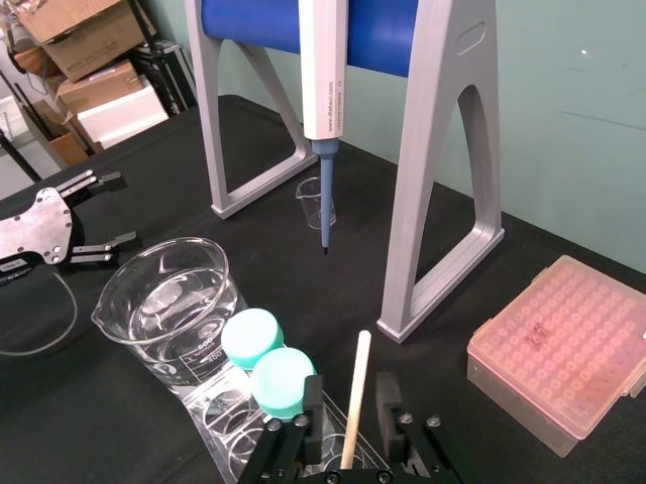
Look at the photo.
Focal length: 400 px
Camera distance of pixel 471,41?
The depth of pixel 471,41 is 0.224 m.
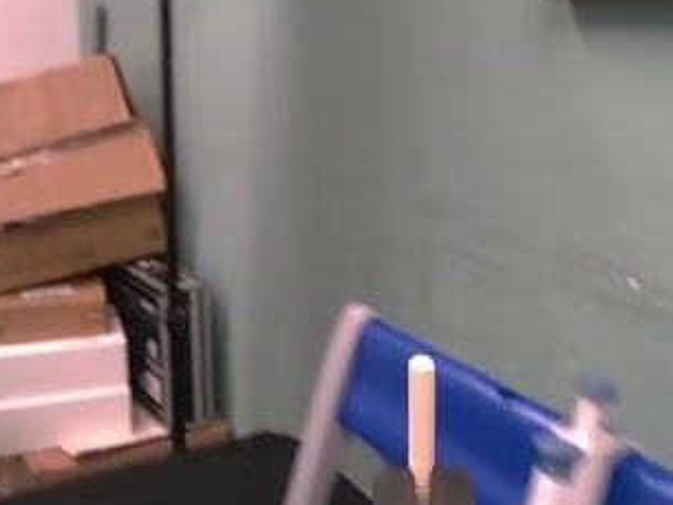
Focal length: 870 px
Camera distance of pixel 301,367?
The depth of pixel 301,367 is 1.581 m.
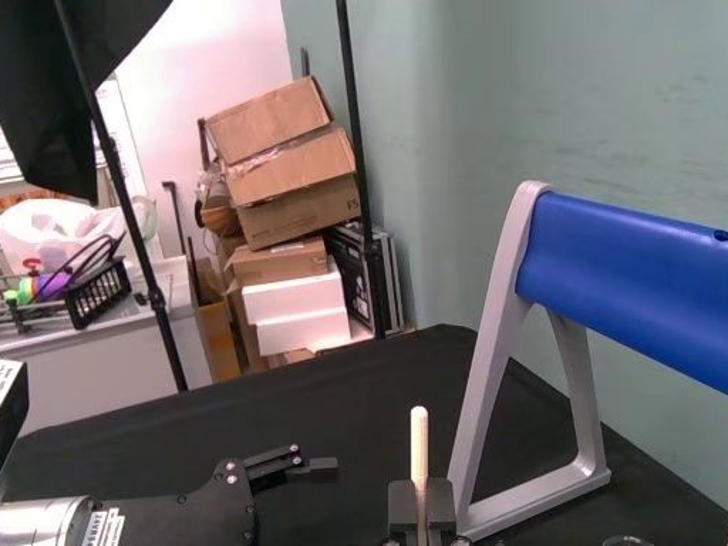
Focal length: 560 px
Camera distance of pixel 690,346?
The depth of pixel 690,346 is 0.258 m.
